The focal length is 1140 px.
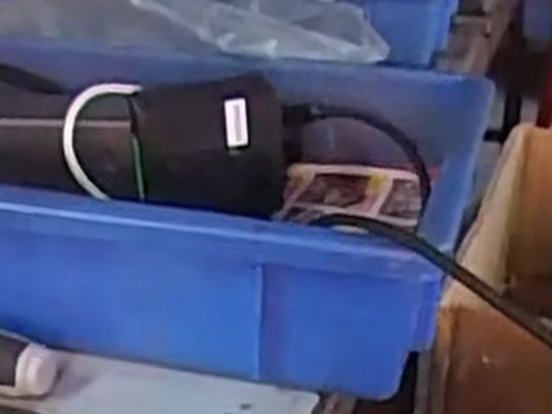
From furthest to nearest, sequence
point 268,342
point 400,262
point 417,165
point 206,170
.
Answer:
point 417,165
point 206,170
point 268,342
point 400,262

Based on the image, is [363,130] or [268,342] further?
[363,130]

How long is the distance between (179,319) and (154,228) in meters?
0.049

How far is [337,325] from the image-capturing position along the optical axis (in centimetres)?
44.6

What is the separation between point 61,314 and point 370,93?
0.944 feet

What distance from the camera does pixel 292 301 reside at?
44.5cm

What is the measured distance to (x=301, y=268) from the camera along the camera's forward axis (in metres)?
0.432

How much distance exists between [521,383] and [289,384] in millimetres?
230

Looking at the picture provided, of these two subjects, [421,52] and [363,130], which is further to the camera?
[421,52]

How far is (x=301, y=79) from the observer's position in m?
0.723

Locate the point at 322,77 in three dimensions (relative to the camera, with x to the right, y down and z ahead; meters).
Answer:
(0.029, -0.082, 0.722)

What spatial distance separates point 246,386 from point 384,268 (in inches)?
3.51

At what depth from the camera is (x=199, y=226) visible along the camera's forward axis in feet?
1.447

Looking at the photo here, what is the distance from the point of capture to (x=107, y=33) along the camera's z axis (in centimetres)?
74.8

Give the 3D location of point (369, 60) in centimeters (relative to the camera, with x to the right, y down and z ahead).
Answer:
(6.0, -9.4, 73.0)

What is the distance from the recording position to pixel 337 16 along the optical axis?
0.718 m

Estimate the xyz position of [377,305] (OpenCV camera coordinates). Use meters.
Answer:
(0.038, 0.037, 0.433)

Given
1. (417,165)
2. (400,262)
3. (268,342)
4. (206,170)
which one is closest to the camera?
(400,262)

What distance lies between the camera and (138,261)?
1.505 feet

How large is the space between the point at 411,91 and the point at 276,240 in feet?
0.951

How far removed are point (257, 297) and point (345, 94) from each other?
28.9cm

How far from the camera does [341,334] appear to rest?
1.473 feet

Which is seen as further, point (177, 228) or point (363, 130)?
point (363, 130)
